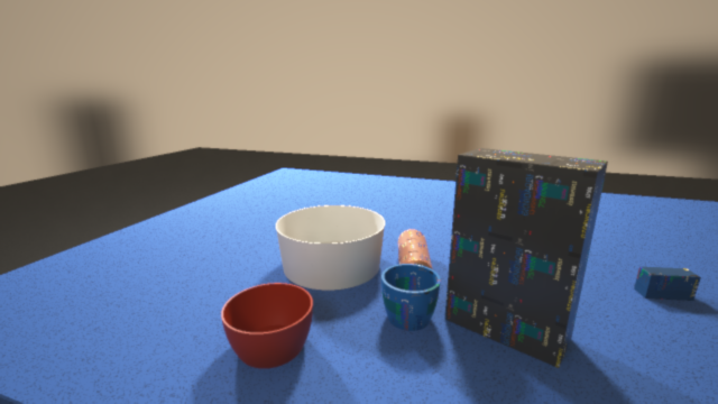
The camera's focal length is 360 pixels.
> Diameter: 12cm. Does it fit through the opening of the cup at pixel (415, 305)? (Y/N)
N.
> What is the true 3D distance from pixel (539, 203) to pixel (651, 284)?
32cm.
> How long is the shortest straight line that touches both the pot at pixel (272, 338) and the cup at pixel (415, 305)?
9cm.
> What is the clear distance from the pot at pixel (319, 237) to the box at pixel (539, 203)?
14cm.
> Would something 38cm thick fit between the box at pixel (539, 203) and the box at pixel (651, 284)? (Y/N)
N.
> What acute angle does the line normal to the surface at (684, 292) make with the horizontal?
0 degrees.
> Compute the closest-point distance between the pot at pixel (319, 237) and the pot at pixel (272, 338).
8cm.
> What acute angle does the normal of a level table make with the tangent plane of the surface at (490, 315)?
0 degrees.
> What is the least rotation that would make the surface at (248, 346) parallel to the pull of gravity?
8 degrees.
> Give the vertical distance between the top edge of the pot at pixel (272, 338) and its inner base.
5cm.
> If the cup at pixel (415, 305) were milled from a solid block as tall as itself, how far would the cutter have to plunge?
6cm.
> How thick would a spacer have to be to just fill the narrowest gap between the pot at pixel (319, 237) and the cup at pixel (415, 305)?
7cm.
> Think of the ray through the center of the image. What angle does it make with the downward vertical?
73 degrees.
